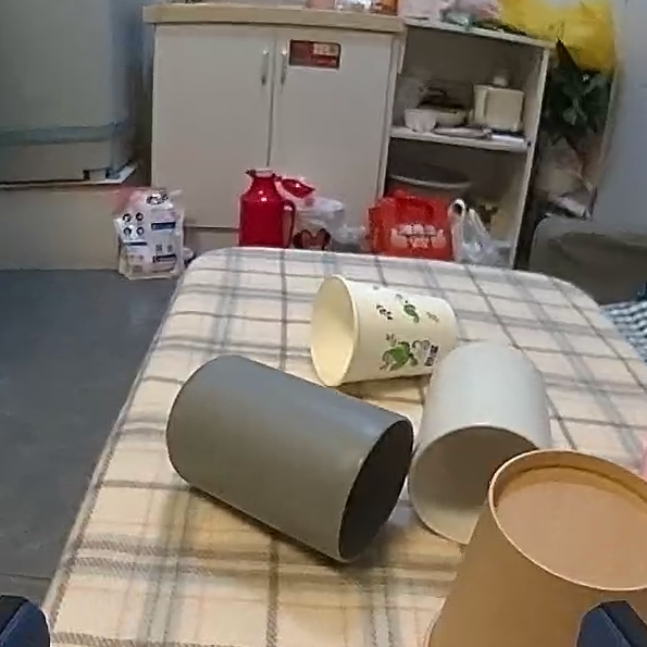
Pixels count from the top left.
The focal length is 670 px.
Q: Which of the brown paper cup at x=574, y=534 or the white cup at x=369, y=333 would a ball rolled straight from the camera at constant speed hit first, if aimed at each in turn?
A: the brown paper cup
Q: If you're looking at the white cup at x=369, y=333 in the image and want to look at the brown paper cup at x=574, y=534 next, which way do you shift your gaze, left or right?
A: right
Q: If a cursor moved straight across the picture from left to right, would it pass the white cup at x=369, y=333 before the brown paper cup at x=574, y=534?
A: yes
